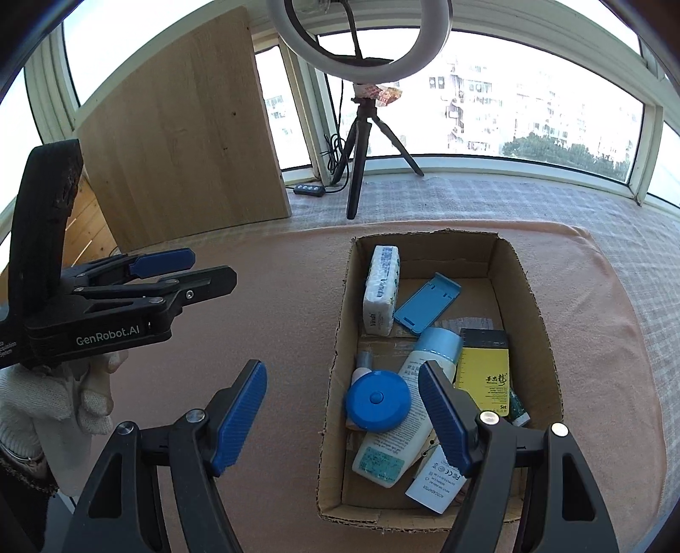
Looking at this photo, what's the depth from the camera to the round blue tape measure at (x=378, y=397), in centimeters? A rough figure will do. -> 18 cm.
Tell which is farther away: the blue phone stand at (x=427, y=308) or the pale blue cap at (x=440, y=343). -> The blue phone stand.
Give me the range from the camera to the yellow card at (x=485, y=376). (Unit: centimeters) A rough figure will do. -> 20 cm.
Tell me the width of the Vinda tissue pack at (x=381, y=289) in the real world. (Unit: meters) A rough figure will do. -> 0.03 m.
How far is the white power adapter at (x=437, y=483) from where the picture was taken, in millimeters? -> 144 mm.
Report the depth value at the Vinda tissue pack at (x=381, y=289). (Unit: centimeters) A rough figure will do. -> 23 cm.
